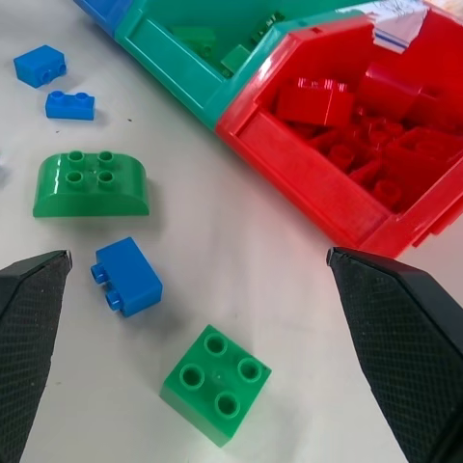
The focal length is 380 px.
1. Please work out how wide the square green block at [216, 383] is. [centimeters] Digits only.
3.1
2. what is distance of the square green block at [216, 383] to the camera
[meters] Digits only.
0.147
